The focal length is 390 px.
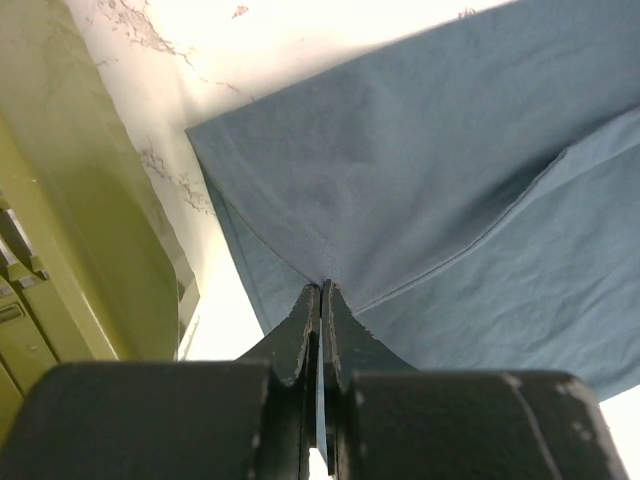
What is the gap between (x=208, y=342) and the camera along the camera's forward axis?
29.7cm

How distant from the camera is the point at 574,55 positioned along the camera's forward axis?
0.909 feet

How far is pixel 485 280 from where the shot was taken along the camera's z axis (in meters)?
0.309

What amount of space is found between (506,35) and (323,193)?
16.8 centimetres

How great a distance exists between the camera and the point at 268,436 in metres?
0.041

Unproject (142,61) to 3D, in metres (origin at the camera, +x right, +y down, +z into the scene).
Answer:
(-0.118, -0.116, 0.250)

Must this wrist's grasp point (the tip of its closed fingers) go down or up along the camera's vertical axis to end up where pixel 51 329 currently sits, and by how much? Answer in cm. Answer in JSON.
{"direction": "down", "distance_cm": 4.0}

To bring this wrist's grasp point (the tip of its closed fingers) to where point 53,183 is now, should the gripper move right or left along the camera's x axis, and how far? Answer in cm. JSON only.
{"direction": "left", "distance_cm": 7.9}

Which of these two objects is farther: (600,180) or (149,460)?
(600,180)

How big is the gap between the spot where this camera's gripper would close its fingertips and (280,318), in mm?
158

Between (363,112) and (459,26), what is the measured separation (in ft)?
0.289

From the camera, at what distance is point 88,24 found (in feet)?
0.795

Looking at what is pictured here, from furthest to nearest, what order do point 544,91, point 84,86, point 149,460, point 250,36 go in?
point 544,91 > point 250,36 > point 84,86 > point 149,460

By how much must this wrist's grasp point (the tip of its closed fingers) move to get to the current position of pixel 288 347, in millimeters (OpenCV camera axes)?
(-6, 4, -64)

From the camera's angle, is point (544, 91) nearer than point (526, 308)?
Yes

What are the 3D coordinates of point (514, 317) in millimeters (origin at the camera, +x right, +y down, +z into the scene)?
(154, 62, 319)

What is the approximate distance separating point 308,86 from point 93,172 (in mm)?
150

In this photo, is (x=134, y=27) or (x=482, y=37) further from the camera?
(x=482, y=37)

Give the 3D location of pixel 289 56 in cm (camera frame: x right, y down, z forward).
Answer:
(-2.4, -12.3, 25.9)

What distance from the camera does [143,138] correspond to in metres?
0.260

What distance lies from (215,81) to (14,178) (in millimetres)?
177

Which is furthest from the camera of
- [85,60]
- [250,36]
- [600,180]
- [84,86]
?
[600,180]

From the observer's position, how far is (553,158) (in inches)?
11.37

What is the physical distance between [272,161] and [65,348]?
0.623 ft

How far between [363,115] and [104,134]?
159 millimetres

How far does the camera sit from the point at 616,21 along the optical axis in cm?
27.5

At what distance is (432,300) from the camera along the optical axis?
308 mm
